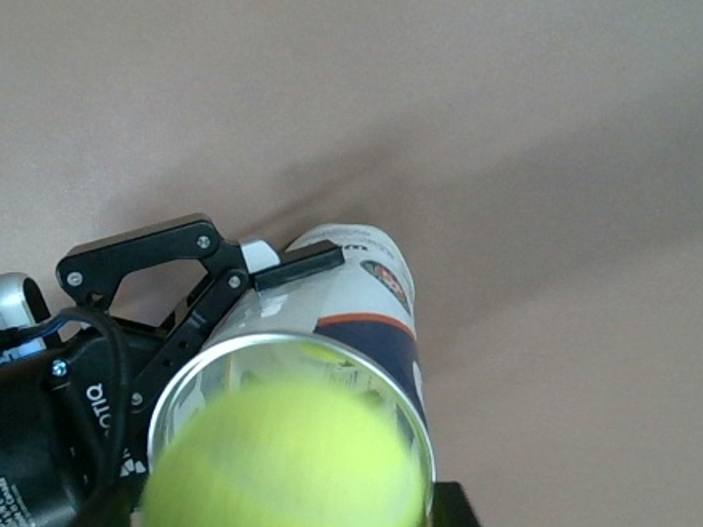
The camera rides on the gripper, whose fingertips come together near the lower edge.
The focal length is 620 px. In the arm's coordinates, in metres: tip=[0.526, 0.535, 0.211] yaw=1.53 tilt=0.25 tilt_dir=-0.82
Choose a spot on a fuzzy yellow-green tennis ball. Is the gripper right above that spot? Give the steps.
Fuzzy yellow-green tennis ball: pixel (287, 513)
Going straight down, the gripper lands at: (280, 503)
Error right in the image ≈ 0.008 m
Error up in the image ≈ 0.016 m
Image right, in the arm's axes = (cos(yaw), sin(yaw)) = (cos(1.53), sin(1.53)) = (0.041, 0.999)
Image up, in the arm's axes = (-sin(yaw), cos(yaw)) = (-0.999, 0.041)
Move = error right × image right + error up × image up = 0.008 × (0.041, 0.999) + 0.016 × (-0.999, 0.041) = (-0.016, 0.009) m
New position = tip + move = (0.526, 0.535) + (-0.016, 0.009) = (0.510, 0.544) m
Length of the move = √((-0.016)² + 0.009²) = 0.018 m
Lined up (within 0.02 m)? 0.018 < 0.02, so yes
